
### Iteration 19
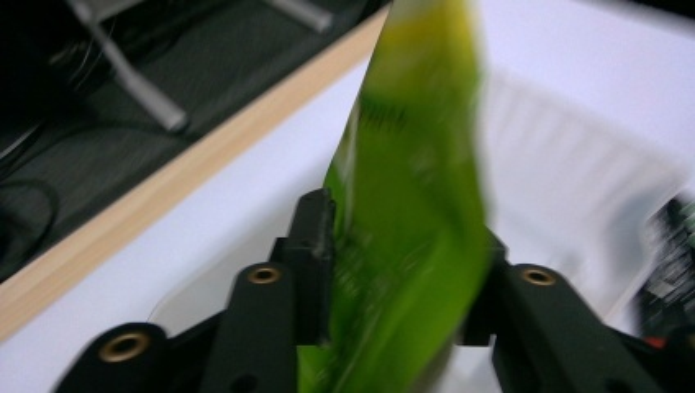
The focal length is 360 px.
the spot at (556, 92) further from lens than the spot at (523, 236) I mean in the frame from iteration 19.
Yes.

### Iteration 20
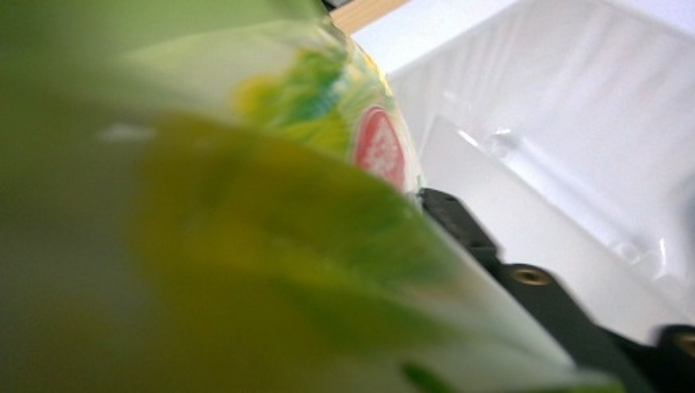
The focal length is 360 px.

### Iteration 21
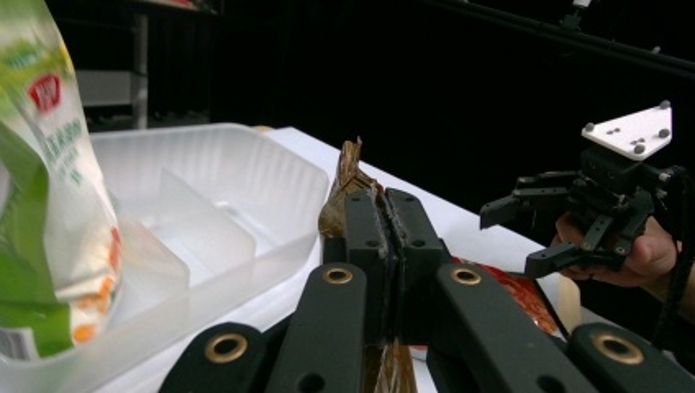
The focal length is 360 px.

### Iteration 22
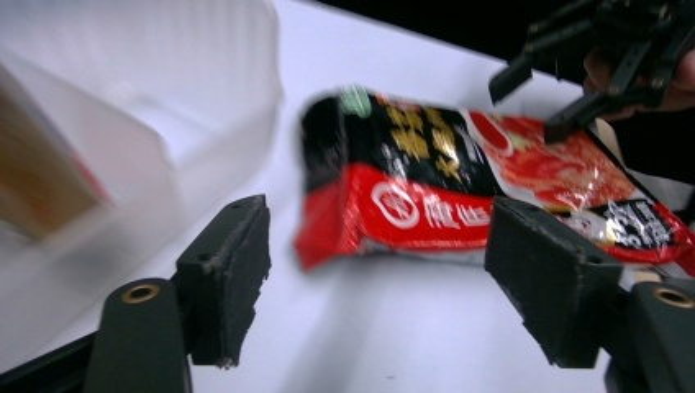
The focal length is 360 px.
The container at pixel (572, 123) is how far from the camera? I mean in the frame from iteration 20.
20.3 centimeters.
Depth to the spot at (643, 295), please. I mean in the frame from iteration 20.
18.4 centimeters.

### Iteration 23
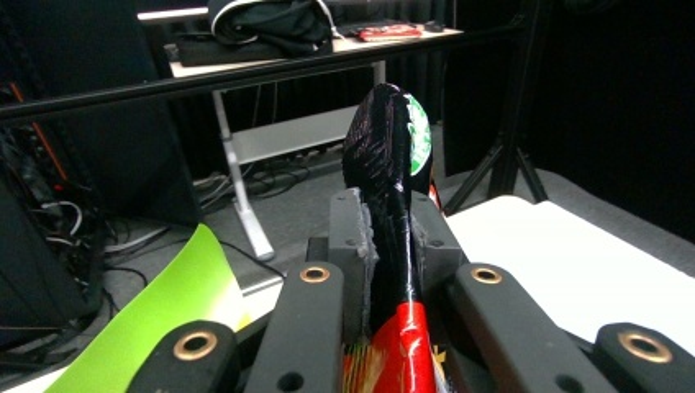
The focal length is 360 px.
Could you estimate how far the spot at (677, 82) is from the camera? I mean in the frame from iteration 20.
15.6 centimeters.
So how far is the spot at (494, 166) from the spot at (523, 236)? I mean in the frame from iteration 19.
5.4 centimeters.
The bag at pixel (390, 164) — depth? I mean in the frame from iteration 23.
10.9 centimeters.
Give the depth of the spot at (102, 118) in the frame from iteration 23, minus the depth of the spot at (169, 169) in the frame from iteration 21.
93.5 centimeters.
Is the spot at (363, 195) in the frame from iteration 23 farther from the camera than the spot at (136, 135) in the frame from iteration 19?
No.
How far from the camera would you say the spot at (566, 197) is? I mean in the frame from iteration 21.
33.0 centimeters.
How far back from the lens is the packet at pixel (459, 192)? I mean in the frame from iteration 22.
21.0 centimeters.
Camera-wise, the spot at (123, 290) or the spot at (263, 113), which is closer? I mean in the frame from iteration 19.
The spot at (123, 290).
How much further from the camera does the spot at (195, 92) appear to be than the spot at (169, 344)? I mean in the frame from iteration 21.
207.0 centimeters.
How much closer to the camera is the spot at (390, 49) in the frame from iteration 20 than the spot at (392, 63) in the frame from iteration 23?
176.1 centimeters.
